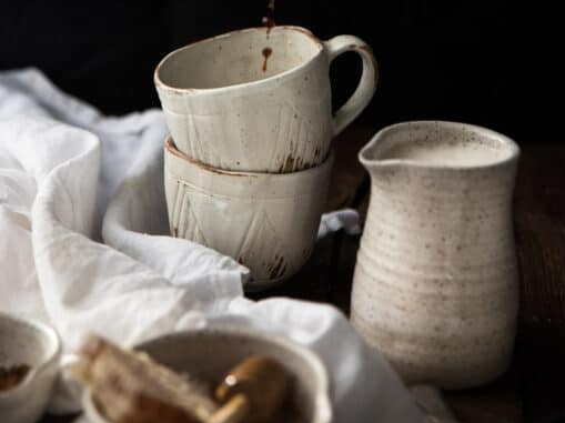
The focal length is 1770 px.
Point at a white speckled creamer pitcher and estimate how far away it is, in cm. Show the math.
Position in the image: (440, 253)
Edges: (437, 122), (442, 386)
Apparent size = sqrt((442 - 437)^2 + (386 - 122)^2) = 264 px
Real size ≈ 13.4 cm
Distance = focal length * real size / apparent size = 1770 * 13.4 / 264 = 89.8 cm
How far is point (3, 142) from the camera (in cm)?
114.9
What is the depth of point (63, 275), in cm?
92.0
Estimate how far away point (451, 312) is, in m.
0.89
